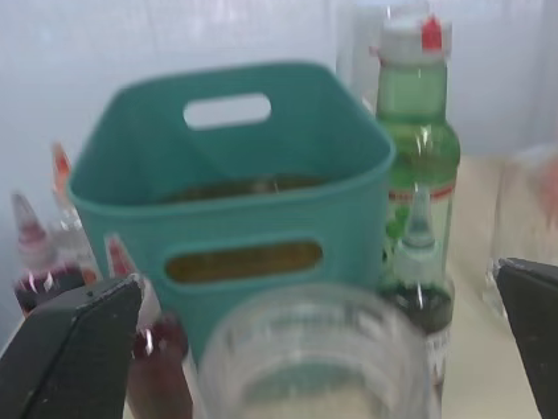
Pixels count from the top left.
What's the camera depth reading for the spot at pixel 541,187? Reply in plain English. -> Somewhere near 311 millimetres.
What's the camera's distance to the spot at pixel 503,181? Reply in plain English. -> I'd say 346 millimetres.
What depth would a depth sensor at the camera report for the spot at pixel 132,53? Reply in plain English. -> The depth is 640 millimetres.
I want to know how far the spot at pixel 279,276 is from the camera. Reply in plain English. -> I'd estimate 252 millimetres.
I need to know: is the spot at pixel 39,362 nearer the camera than the spot at pixel 72,9 is? Return a boolean. -> True
